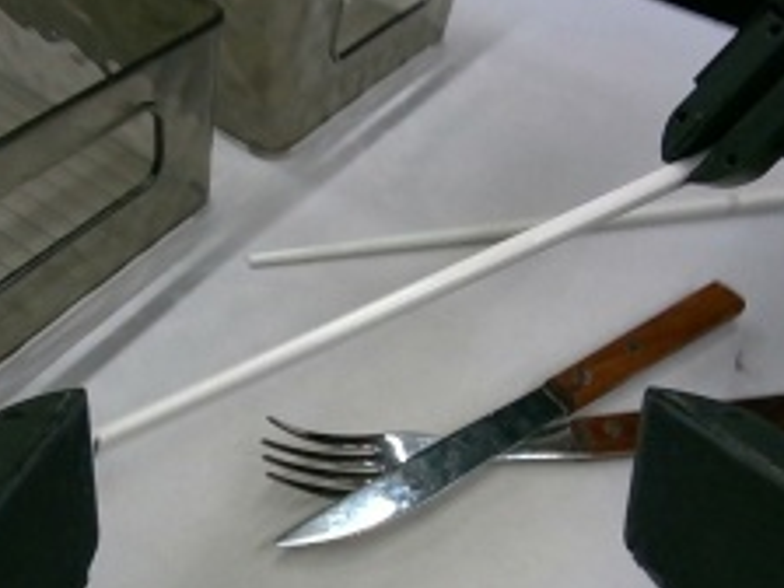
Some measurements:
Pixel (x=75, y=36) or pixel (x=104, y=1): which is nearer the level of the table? pixel (x=75, y=36)
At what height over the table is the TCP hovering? ~4.2 inches
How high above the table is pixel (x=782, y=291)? ~0.0 inches
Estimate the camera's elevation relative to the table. ~7.9 inches
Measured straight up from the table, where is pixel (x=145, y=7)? ~2.6 inches
